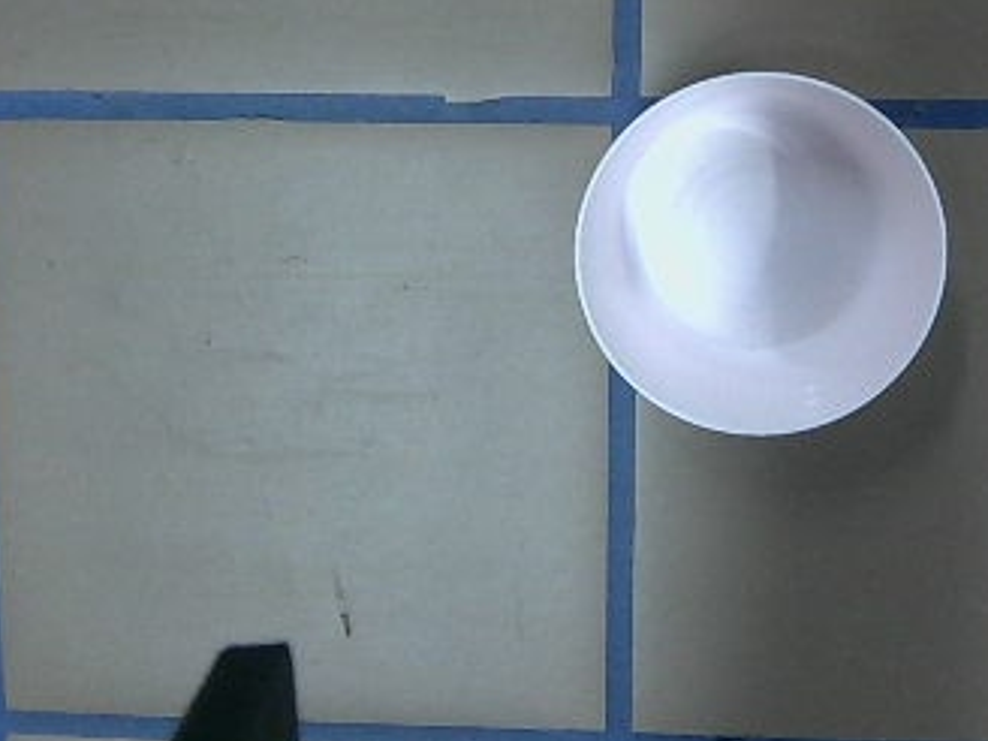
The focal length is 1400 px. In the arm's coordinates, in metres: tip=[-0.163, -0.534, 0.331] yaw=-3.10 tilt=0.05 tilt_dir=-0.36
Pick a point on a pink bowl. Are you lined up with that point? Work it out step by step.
Pink bowl: at (763, 254)
Spot straight below the gripper: (692, 240)
Error right in the image ≈ 0.025 m
Error up in the image ≈ -0.006 m
Image right, in the arm's axes = (cos(yaw), sin(yaw)) = (cos(-3.10), sin(-3.10)) = (-0.999, -0.042)
Image up, in the arm's axes = (-sin(yaw), cos(yaw)) = (0.042, -0.999)
Move = error right × image right + error up × image up = 0.025 × (-0.999, -0.042) + (-0.006) × (0.042, -0.999) = (-0.025, 0.005) m
New position = tip + move = (-0.163, -0.534) + (-0.025, 0.005) = (-0.188, -0.529) m
Length of the move = √((-0.025)² + 0.005²) = 0.025 m
Lined up (within 0.02 m)? 0.025 ≥ 0.02, so no
